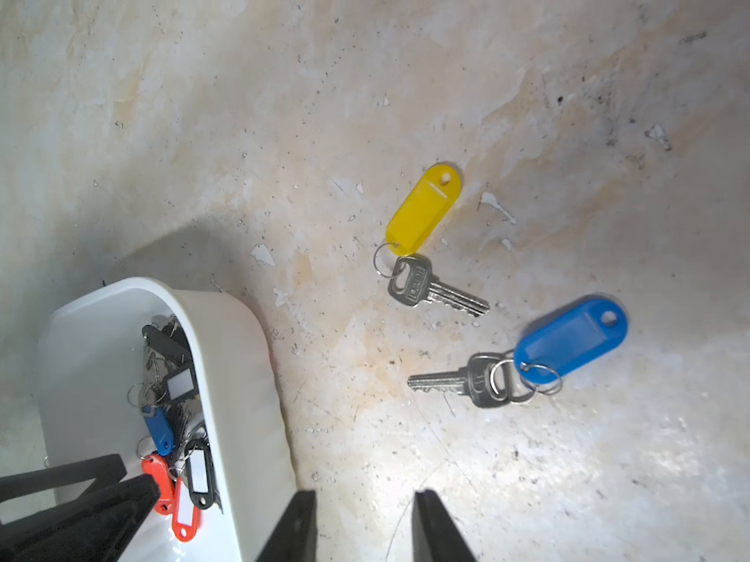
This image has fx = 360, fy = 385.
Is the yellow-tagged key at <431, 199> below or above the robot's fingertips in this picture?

above

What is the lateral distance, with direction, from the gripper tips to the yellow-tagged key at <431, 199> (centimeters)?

right: 4.0 cm

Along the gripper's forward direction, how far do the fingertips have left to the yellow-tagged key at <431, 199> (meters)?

about 0.121 m

